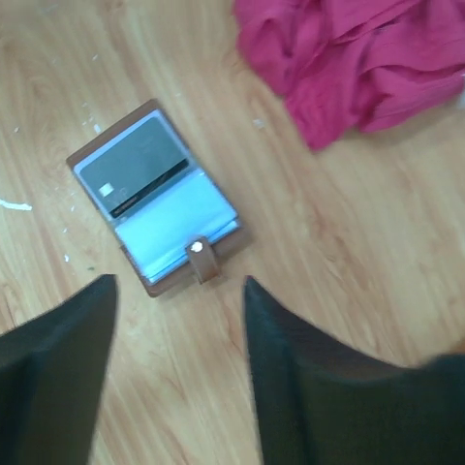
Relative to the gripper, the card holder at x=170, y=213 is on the left.
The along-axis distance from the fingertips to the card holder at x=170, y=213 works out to 168 mm.
